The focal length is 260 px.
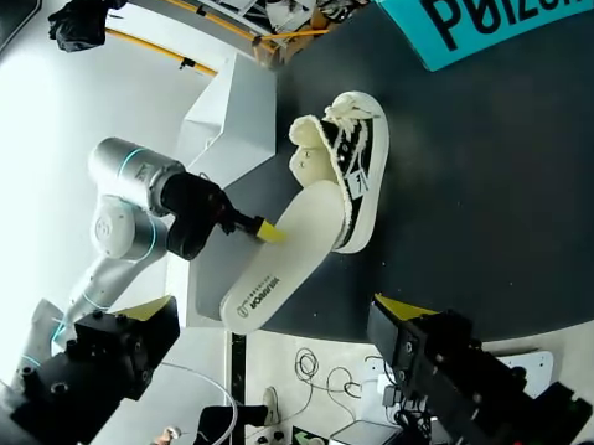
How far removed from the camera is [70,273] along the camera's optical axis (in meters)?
1.079

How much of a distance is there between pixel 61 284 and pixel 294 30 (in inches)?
112.77

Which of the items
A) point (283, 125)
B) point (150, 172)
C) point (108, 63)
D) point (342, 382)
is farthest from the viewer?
point (108, 63)

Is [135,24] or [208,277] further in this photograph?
[135,24]

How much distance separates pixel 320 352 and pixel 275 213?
1034 mm

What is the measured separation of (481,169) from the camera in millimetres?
258

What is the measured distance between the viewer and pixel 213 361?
1.640 m

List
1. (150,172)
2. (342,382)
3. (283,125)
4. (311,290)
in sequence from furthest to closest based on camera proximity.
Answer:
1. (342,382)
2. (283,125)
3. (311,290)
4. (150,172)

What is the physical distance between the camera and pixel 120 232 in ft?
1.121

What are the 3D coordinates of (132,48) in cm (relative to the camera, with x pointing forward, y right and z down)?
(142.2, -128.4, -137.5)

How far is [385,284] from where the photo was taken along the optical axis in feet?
1.094

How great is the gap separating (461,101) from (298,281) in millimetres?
336

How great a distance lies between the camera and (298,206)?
0.358 m

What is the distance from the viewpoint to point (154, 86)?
1.554 m

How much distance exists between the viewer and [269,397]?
56.26 inches

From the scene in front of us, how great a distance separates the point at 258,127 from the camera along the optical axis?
574 millimetres

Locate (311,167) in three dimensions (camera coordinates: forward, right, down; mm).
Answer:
(374, 22, -79)

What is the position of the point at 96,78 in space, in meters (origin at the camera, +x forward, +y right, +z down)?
(1.236, -1.415, -1.019)

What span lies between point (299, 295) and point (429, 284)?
23.1 centimetres

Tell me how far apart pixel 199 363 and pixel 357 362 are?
1.120 metres

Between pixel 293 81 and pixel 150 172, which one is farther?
pixel 293 81

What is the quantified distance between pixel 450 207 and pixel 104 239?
1.634 ft

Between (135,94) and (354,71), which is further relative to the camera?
(135,94)
